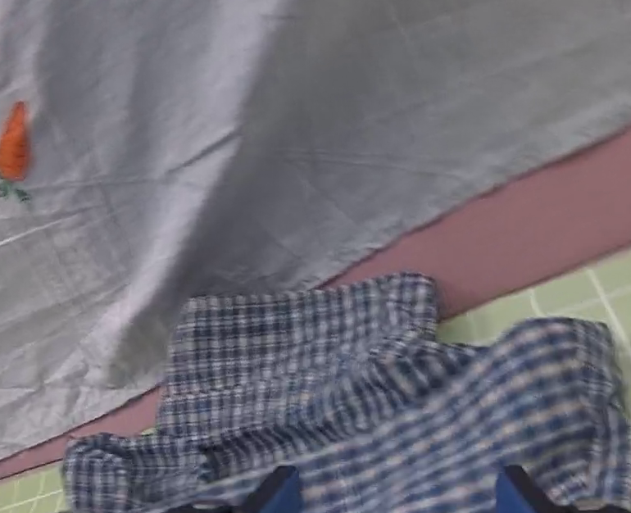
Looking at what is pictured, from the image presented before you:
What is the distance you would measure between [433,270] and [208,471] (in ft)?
0.579

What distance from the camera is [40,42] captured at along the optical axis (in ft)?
0.999

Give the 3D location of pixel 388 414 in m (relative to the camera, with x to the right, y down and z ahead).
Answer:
(0.034, 0.074, 0.281)

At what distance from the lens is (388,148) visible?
1.141ft

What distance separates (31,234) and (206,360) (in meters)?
0.149

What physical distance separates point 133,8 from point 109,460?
245 millimetres

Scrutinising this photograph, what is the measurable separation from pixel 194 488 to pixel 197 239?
0.471 ft

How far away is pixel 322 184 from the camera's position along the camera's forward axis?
0.361 meters

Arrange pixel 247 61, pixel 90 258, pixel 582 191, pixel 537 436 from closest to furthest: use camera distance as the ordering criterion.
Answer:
1. pixel 537 436
2. pixel 247 61
3. pixel 582 191
4. pixel 90 258

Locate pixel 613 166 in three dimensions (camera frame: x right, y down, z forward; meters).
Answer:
(0.173, -0.057, 0.330)

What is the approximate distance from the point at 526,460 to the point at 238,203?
216 mm

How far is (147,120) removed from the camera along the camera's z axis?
0.331 meters

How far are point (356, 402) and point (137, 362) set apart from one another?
195 millimetres

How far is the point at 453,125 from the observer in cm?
33.8

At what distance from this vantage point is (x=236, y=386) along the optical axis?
1.162 ft

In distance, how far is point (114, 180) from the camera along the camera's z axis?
1.157 feet

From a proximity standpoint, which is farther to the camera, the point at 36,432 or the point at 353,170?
the point at 36,432

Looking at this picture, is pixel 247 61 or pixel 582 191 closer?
pixel 247 61

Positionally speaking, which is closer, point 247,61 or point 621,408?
point 621,408

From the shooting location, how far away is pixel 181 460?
338 millimetres

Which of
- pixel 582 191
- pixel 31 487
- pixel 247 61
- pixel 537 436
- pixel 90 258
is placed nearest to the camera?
pixel 537 436

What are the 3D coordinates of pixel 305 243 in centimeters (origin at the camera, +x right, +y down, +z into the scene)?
(-0.6, -0.8, 37.6)

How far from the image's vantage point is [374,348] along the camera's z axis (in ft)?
0.967
